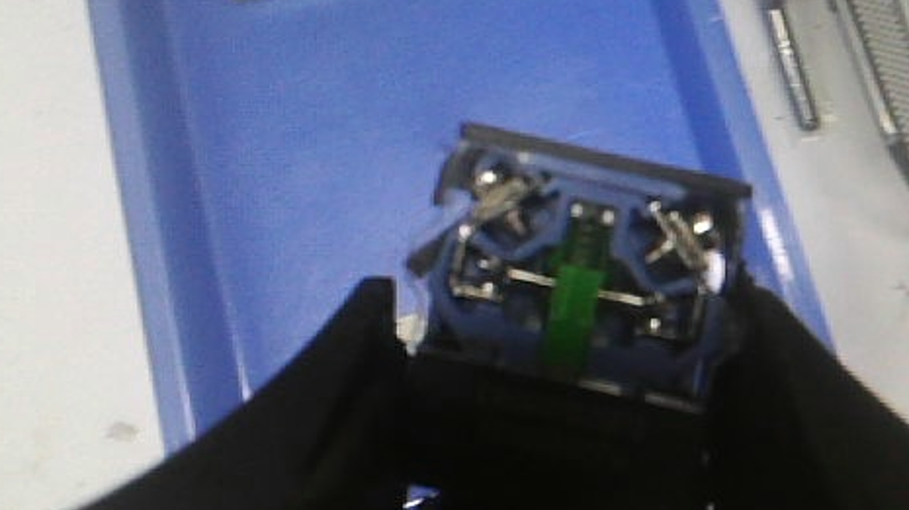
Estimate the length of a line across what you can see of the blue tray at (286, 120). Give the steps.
Physical span ≈ 26.0 cm
Edges: (115, 138), (725, 29)
Span in the image = √((725 − 115)² + (138 − 29)²) = 620 px
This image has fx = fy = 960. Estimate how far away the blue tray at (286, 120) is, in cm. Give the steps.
Distance = focal length × physical span ÷ span in the image = 960 × 26.0 ÷ 620 = 40.3 cm
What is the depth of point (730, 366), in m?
0.114
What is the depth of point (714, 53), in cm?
40.7
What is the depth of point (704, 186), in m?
0.117
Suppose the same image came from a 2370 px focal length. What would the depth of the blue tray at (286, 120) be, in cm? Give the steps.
Distance = focal length × physical span ÷ span in the image = 2370 × 26.0 ÷ 620 = 99.4 cm
